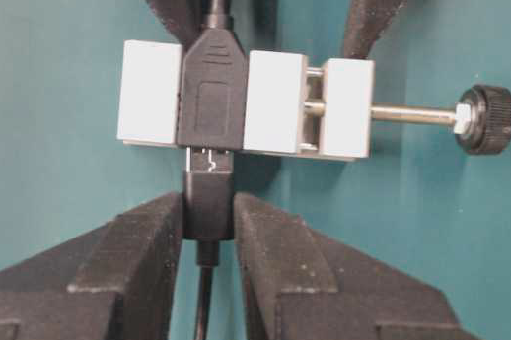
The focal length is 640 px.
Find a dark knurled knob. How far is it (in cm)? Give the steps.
Location: (486, 119)
Opposite edges: (484, 154), (489, 86)
Apparent span = sqrt((489 - 484)**2 + (154 - 86)**2) = 68 px
Actual span ~ 1.6 cm
Distance from the camera = focal length * actual span / apparent span = 640 * 1.6 / 68 = 15.1 cm
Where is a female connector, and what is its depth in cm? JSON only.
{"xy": [243, 99], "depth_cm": 15.2}
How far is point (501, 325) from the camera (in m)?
0.17
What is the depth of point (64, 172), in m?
0.18
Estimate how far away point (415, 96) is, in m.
0.17
